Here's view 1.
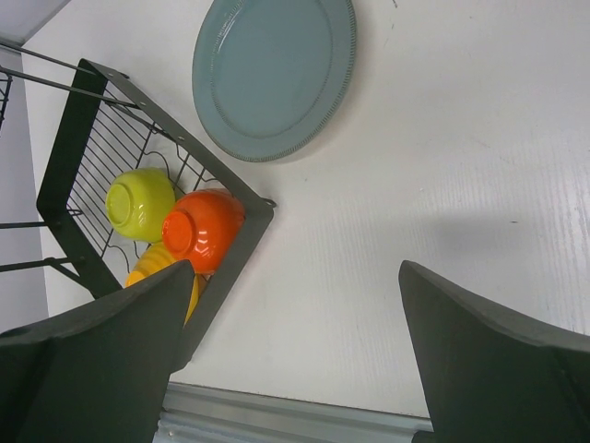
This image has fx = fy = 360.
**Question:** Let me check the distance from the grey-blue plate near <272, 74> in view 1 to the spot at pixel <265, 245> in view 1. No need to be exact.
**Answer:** 0.20m

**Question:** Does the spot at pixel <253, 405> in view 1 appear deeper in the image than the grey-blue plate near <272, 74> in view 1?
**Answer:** yes

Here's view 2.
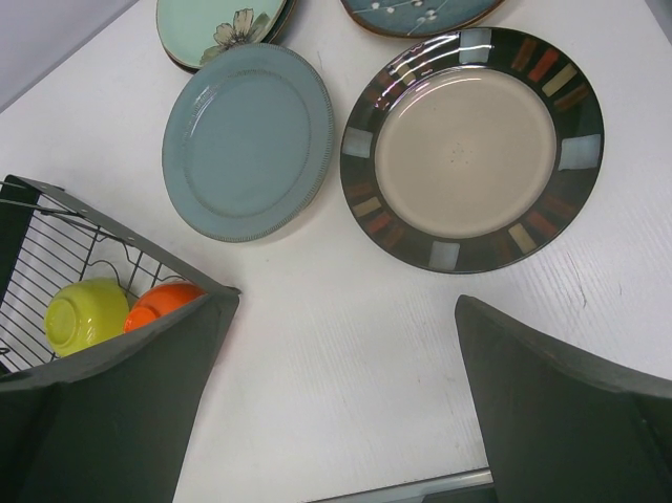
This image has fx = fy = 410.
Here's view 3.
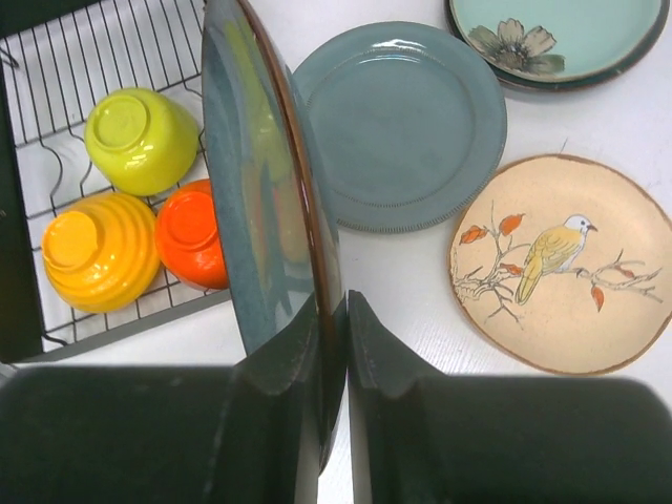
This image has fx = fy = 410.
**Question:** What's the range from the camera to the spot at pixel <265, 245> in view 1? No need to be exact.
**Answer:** 0.45m

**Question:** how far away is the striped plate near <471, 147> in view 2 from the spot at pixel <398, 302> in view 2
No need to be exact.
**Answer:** 0.16m

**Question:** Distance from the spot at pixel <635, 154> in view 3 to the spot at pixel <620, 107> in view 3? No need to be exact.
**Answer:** 0.05m

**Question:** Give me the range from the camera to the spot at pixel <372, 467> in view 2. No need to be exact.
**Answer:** 0.40m

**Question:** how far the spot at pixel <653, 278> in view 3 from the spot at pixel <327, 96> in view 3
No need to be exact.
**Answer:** 0.35m

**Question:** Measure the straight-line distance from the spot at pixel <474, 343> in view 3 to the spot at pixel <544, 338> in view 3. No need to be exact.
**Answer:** 0.06m

